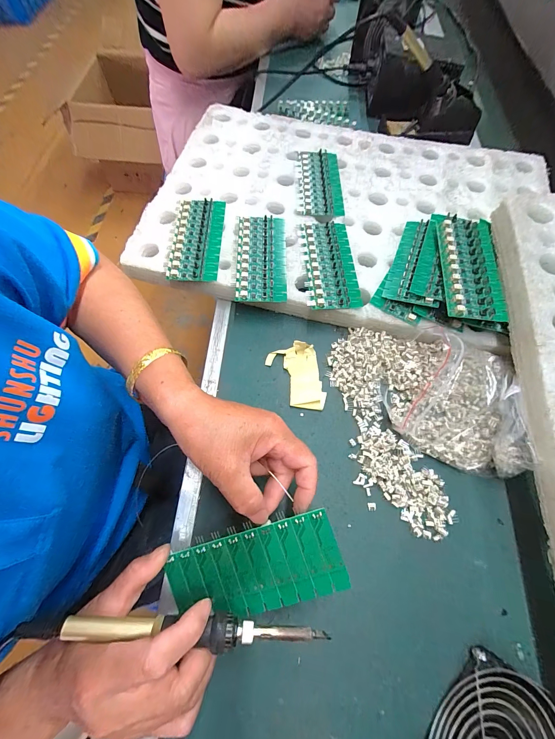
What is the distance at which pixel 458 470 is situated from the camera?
0.313m

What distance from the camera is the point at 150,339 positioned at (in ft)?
0.845

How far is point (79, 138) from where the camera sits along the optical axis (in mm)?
1282

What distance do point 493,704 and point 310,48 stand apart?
105.2 centimetres

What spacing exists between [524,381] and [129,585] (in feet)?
1.277

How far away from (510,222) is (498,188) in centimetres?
16.9

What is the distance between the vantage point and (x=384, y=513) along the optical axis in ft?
0.968

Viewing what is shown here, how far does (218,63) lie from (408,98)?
16.54 inches

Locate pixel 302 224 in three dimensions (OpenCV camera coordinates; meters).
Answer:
(0.034, -0.199, 0.405)

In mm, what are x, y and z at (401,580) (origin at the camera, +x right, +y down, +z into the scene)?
(115, 196, 274)

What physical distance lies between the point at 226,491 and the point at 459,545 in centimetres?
23.9

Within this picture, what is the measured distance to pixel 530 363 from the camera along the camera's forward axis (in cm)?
28.5

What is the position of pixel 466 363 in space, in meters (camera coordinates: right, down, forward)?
(0.221, -0.007, 0.345)

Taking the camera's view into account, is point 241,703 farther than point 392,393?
No

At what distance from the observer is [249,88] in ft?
2.283

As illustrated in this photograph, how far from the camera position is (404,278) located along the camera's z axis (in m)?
0.356

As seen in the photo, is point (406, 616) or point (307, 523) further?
point (406, 616)

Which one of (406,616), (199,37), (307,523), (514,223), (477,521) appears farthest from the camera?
(199,37)

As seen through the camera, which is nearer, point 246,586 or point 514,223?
point 246,586

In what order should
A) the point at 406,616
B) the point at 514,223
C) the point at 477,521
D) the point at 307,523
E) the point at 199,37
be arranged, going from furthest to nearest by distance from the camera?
the point at 199,37 > the point at 514,223 > the point at 477,521 > the point at 406,616 > the point at 307,523

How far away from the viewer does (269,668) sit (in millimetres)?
250

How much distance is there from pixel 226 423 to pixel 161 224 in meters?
0.326

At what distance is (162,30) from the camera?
2.040ft
